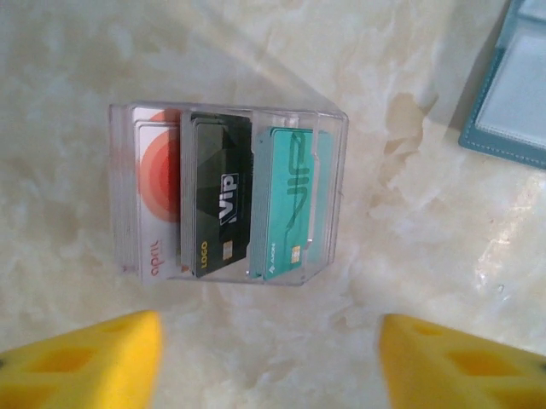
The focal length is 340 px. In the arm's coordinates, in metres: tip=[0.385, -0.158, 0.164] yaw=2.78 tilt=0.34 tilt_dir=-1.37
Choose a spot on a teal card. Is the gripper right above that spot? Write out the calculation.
Teal card: at (290, 200)
Where the gripper would land: (305, 233)
Gap right in the picture ≈ -0.008 m
Gap up in the picture ≈ 0.021 m
Picture right, in the arm's axes = (cos(yaw), sin(yaw)) = (cos(2.78), sin(2.78)) = (-0.935, 0.354)
Picture up, in the arm's axes = (-sin(yaw), cos(yaw)) = (-0.354, -0.935)
Move = gap right × picture right + gap up × picture up = -0.008 × (-0.935, 0.354) + 0.021 × (-0.354, -0.935) = (0.000, -0.022) m
New position = tip + move = (0.385, -0.158) + (0.000, -0.022) = (0.385, -0.180) m
Distance to move = √(0.000² + (-0.022)²) = 0.022 m
Lined up (within 0.02 m)? 0.022 ≥ 0.02, so no
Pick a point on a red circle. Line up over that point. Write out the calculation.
Red circle: at (158, 200)
Where the gripper would land: (305, 233)
Gap right in the picture ≈ -0.075 m
Gap up in the picture ≈ 0.023 m
Picture right, in the arm's axes = (cos(yaw), sin(yaw)) = (cos(2.78), sin(2.78)) = (-0.935, 0.354)
Picture up, in the arm's axes = (-sin(yaw), cos(yaw)) = (-0.354, -0.935)
Move = gap right × picture right + gap up × picture up = -0.075 × (-0.935, 0.354) + 0.023 × (-0.354, -0.935) = (0.062, -0.048) m
New position = tip + move = (0.385, -0.158) + (0.062, -0.048) = (0.447, -0.206) m
Distance to move = √(0.062² + (-0.048)²) = 0.078 m
Lined up already (within 0.02 m)? 0.078 ≥ 0.02, so no
